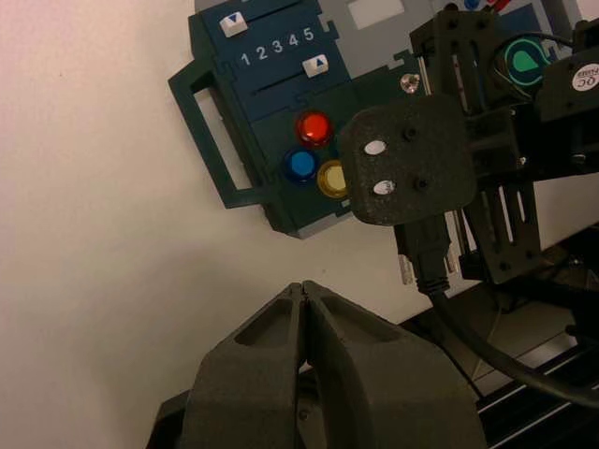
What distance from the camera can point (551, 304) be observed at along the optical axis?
2.215 ft

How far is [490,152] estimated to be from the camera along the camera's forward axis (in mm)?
176

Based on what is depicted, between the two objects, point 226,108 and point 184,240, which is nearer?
point 226,108

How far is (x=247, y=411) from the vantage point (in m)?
0.069

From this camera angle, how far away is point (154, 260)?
40.6 centimetres

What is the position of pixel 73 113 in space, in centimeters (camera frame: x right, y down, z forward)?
(-22.0, -10.8, 38.2)

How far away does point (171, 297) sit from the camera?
0.411 meters

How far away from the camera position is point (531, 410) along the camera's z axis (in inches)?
17.82

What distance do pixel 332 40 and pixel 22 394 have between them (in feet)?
1.469

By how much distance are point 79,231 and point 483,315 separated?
2.148ft

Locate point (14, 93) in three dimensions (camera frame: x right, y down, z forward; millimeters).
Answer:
(-272, -126, 370)

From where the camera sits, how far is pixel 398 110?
0.153 m

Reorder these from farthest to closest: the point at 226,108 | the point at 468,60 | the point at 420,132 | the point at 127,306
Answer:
the point at 127,306 > the point at 226,108 > the point at 468,60 > the point at 420,132

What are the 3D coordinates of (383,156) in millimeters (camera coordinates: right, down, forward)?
(31, -25, 153)

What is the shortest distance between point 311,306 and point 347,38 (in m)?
0.304

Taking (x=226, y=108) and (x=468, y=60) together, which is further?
(x=226, y=108)

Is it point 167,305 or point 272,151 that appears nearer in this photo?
point 272,151

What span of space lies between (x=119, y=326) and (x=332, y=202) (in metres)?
0.249

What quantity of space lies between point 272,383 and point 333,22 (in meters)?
0.348

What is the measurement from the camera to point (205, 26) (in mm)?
328

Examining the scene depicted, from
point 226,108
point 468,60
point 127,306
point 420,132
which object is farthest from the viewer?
point 127,306

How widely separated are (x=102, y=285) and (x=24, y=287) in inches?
2.85

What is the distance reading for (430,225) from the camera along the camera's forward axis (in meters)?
0.160
